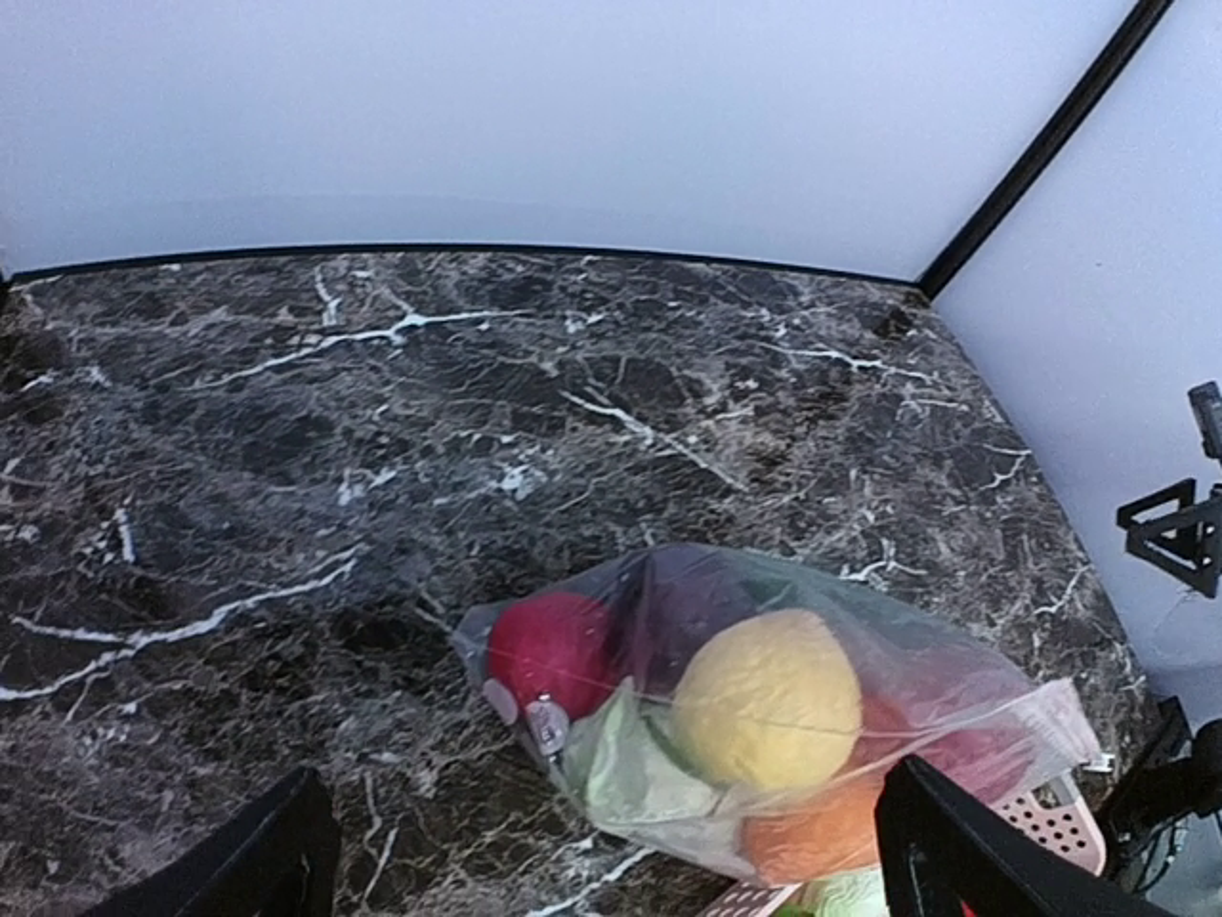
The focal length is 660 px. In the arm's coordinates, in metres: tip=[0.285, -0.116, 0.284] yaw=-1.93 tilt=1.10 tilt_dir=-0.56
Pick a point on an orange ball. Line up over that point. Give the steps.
Orange ball: pixel (821, 839)
Spot straight below the gripper: (423, 853)
Offset right in the picture ≈ 0.145 m
Offset up in the picture ≈ 0.000 m
Picture right, in the arm's axes = (cos(yaw), sin(yaw)) = (cos(-1.93), sin(-1.93)) = (-0.352, -0.936)
Picture up, in the arm's axes = (-sin(yaw), cos(yaw)) = (0.936, -0.352)
Move = offset right * picture right + offset up * picture up = 0.145 * (-0.352, -0.936) + 0.000 * (0.936, -0.352) = (-0.051, -0.136) m
Goal = tip + move = (0.285, -0.116) + (-0.051, -0.136) = (0.234, -0.252) m
Length of the move = sqrt((-0.051)^2 + (-0.136)^2) = 0.145 m
Lined up before the move (within 0.02 m)? 0.145 >= 0.02, so no
